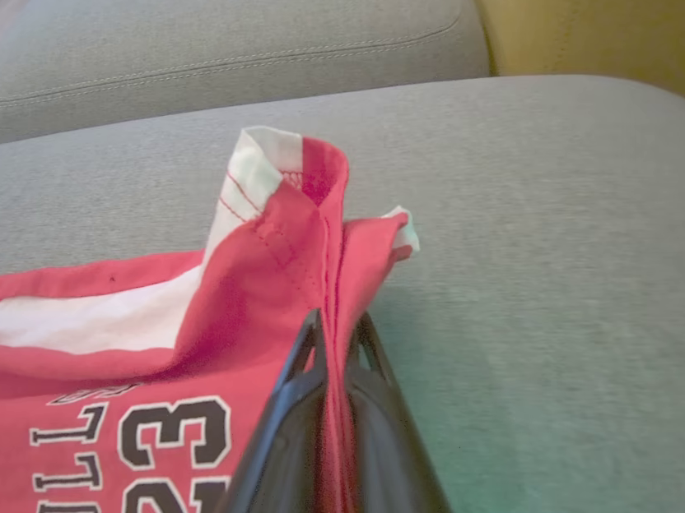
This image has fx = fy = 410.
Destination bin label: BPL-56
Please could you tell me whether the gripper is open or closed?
Closed on the fabric
Tell me how much more distant the grey cushion seen at (587, 205) is than the spot seen at (51, 353). Use millimeters. Tell me briefly.
About 37 millimeters.
What's the camera's distance to the point at (596, 65)? Use millimeters. Tell me briefly.
About 348 millimeters from the camera.
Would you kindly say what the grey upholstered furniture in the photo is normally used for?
It is normally used for sitting or resting on.
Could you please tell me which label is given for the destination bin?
The destination bin's label is BPL-56.
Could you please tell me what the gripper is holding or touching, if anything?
The gripper is holding a piece of red and white fabric that looks like a garment.
Camera distance of the point at (36, 86)? Use millimeters. Tell me briefly.
Maybe 407 millimeters.
In this picture, how far from the camera is the point at (184, 367)? Use millimeters. Answer in a sentence.
It's 154 millimeters away.
